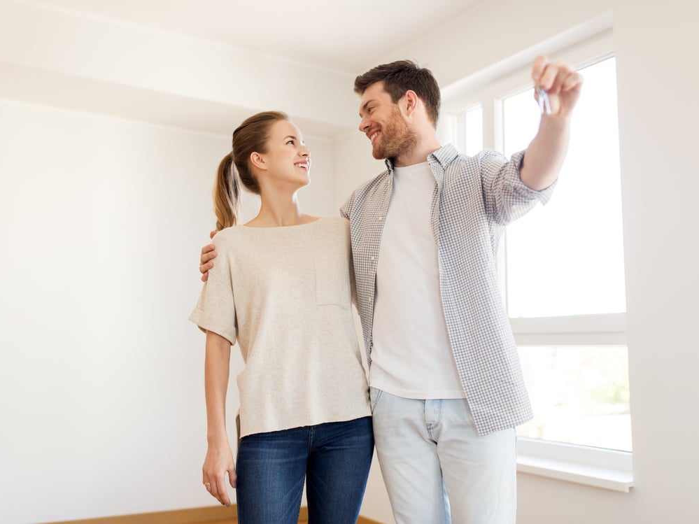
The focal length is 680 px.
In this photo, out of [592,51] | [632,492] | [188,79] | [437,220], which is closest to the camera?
[437,220]

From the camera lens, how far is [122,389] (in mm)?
3570

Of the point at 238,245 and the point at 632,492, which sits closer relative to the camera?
the point at 238,245

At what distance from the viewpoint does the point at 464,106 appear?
3471 mm

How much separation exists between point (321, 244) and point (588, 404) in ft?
5.42

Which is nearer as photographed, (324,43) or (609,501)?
(609,501)

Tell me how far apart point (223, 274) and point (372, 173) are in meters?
2.39

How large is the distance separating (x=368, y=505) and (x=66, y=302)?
195 cm

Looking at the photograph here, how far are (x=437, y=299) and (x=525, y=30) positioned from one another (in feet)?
6.09

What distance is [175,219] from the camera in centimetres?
382

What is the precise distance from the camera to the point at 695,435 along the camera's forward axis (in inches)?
84.3

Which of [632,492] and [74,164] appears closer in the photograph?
[632,492]

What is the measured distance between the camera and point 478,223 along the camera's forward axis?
1489 mm

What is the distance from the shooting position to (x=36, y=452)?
3.33 meters

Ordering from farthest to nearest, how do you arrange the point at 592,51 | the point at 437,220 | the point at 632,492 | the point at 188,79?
the point at 188,79 > the point at 592,51 > the point at 632,492 > the point at 437,220

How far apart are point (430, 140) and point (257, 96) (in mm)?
2129

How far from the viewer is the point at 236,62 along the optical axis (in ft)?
11.9

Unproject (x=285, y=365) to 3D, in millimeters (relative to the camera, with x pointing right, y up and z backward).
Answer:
(-140, -228, -1504)

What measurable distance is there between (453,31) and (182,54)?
1.36 meters

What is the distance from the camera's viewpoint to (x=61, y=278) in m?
3.48

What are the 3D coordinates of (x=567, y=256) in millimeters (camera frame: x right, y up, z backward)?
(916, 23, -2893)

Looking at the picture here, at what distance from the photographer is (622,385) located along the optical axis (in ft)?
8.74

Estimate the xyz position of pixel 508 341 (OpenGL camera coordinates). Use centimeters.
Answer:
(34, -17, -147)
